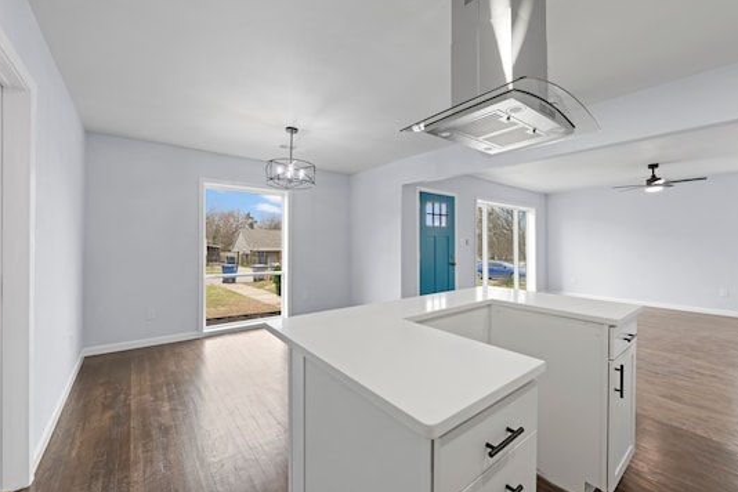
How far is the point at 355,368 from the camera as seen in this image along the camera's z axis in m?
1.06

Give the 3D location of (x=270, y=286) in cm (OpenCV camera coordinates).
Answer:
(-152, 62, 520)

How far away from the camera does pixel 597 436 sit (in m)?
1.66

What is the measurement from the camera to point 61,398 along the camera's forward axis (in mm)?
2585

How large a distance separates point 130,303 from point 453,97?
4222 millimetres

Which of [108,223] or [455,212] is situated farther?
[455,212]

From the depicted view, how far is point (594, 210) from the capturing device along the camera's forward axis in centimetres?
711

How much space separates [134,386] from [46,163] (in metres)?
1.94

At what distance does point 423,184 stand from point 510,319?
3.42 m

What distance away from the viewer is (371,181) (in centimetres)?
540

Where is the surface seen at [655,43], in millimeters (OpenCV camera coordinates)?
(1741, -1231, 1980)

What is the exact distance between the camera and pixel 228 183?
4.64m

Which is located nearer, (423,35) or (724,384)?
(423,35)

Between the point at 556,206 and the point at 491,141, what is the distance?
23.3 feet

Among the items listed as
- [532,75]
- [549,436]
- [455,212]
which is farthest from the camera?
[455,212]

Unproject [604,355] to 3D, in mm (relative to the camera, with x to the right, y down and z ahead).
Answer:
(1141, 528, 1624)

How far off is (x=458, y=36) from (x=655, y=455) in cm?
266

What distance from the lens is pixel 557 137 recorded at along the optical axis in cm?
163

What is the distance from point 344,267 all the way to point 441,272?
64.5 inches

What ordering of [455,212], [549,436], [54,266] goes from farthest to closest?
[455,212], [54,266], [549,436]

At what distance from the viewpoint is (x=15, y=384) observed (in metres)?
1.73

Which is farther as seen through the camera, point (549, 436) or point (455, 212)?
point (455, 212)

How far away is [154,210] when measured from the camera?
4.10m
